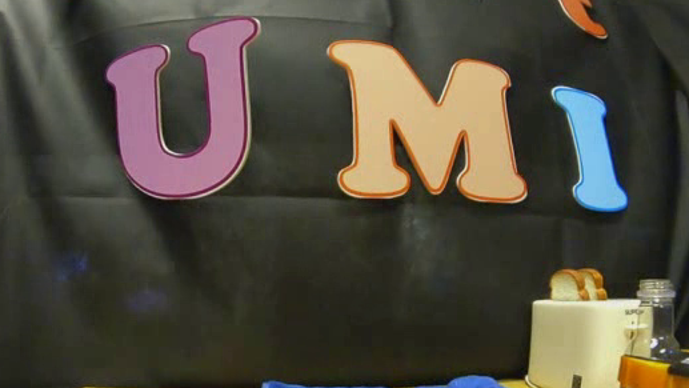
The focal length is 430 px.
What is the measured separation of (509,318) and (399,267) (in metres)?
0.22

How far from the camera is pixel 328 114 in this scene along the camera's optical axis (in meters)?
0.66

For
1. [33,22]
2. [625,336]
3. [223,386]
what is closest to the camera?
[625,336]

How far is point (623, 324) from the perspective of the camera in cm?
45.0

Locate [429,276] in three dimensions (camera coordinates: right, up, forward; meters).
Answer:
(0.132, -0.137, 0.640)

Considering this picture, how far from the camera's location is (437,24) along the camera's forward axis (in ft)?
2.45

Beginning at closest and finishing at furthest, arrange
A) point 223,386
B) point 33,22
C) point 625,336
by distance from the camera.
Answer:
point 625,336 < point 223,386 < point 33,22

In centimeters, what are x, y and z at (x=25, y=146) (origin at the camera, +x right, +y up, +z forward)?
(-50.3, 12.8, 56.8)

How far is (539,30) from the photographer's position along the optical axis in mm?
808

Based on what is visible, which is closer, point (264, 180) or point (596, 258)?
point (264, 180)

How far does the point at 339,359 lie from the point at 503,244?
13.24 inches

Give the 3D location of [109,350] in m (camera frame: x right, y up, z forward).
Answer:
(-0.355, -0.254, 0.542)

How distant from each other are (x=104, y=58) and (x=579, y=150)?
0.86 metres

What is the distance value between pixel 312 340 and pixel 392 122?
395 mm

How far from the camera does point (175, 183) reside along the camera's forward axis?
59.2cm

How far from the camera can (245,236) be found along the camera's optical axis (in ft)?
2.00

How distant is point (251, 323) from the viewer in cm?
59.1

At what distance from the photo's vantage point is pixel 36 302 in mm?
522

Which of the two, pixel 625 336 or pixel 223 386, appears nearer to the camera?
pixel 625 336

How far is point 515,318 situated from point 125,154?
69.2 centimetres

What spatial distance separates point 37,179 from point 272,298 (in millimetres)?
439

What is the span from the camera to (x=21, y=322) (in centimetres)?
50.1

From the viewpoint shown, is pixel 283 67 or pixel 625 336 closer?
pixel 625 336
